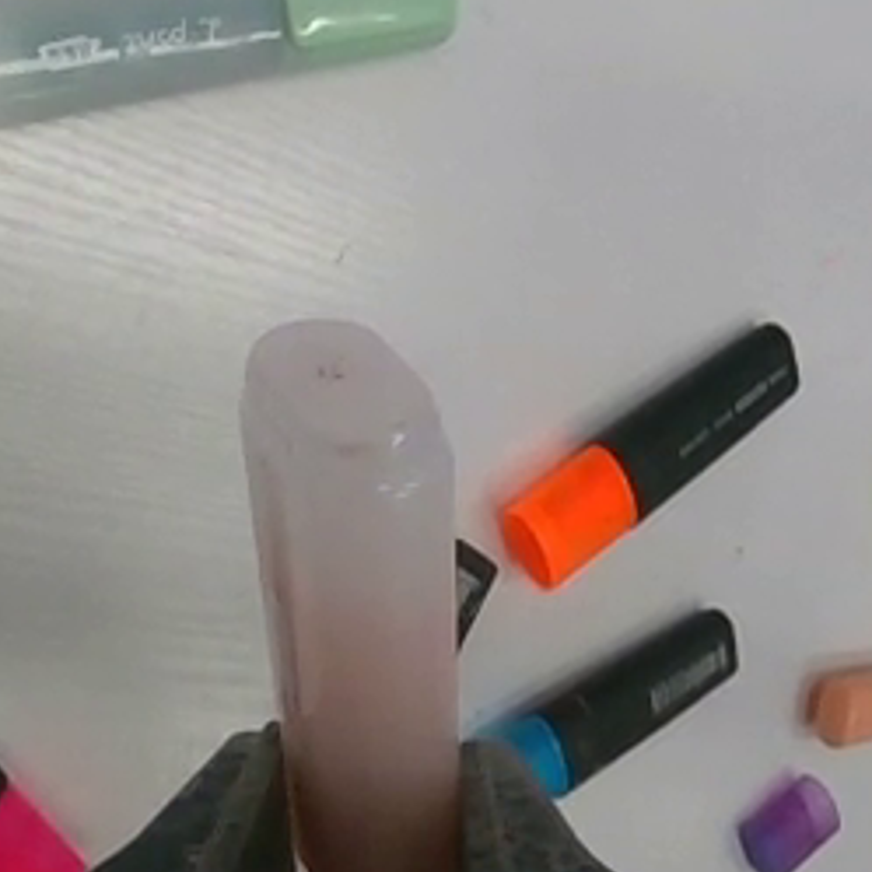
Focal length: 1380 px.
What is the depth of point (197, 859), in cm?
10.6
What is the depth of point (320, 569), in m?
0.112
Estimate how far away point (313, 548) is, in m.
0.112
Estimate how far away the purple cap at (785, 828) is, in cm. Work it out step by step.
True span: about 3.7 cm
Opposite edges: (749, 864), (826, 788)
Apparent span = sqrt((826 - 749)^2 + (864 - 788)^2) = 108 px
Depth = focal length * true span / apparent span = 1380 * 3.7 / 108 = 47.3 cm
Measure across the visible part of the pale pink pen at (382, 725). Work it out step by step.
True span: about 1.6 cm
Opposite edges: (286, 737), (453, 717)
Apparent span = sqrt((453 - 286)^2 + (737 - 717)^2) = 168 px
